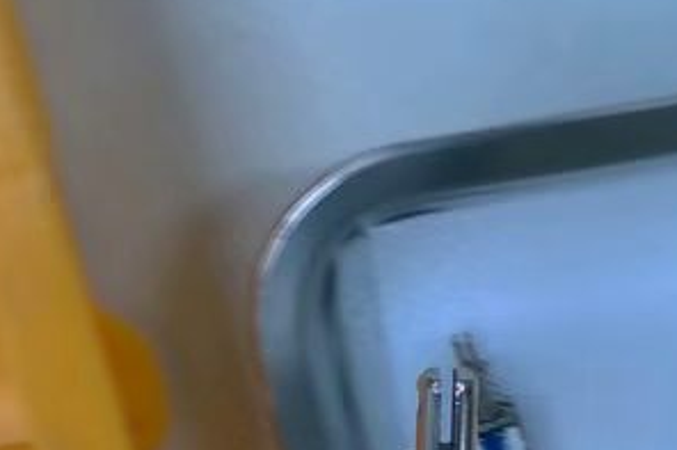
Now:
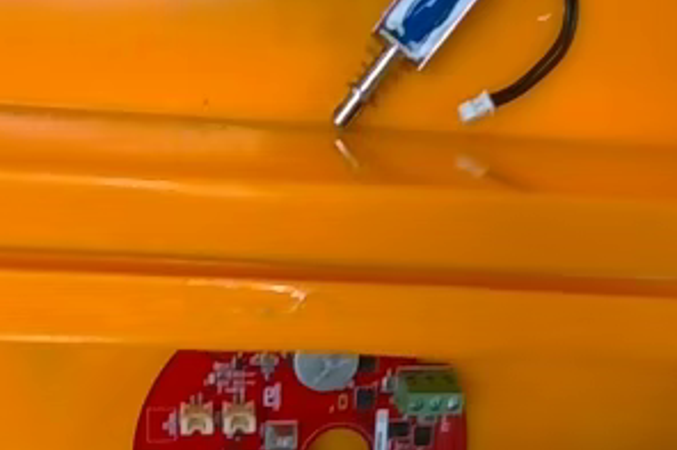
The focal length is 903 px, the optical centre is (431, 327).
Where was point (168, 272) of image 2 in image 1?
out of view
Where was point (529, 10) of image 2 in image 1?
out of view
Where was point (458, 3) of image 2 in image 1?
out of view
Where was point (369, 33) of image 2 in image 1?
out of view
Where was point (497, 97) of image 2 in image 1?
out of view
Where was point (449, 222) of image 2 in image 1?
out of view
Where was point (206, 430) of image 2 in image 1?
out of view
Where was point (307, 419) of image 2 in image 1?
out of view
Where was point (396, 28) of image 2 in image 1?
out of view
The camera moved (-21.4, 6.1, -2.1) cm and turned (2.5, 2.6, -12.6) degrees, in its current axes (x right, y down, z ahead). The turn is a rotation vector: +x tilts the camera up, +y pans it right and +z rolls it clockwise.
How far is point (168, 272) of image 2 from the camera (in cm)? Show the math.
Match in image 1: out of view, so can't triangulate
Depth by eye ~ 17.4 cm
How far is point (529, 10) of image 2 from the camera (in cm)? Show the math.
Match in image 1: out of view, so can't triangulate
Depth by eye ~ 22.6 cm
